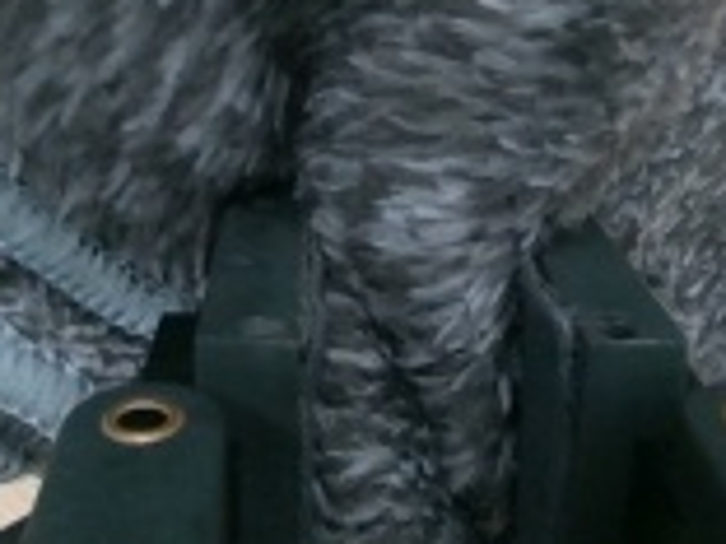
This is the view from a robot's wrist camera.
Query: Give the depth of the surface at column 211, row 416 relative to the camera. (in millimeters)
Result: 70 millimeters
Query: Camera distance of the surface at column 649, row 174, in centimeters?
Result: 11.5 centimeters
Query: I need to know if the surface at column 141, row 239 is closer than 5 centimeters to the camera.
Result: nope
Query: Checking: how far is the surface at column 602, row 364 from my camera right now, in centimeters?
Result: 7.6 centimeters
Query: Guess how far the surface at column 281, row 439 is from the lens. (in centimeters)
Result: 7.3 centimeters
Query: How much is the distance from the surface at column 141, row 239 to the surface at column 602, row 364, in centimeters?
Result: 3.9 centimeters
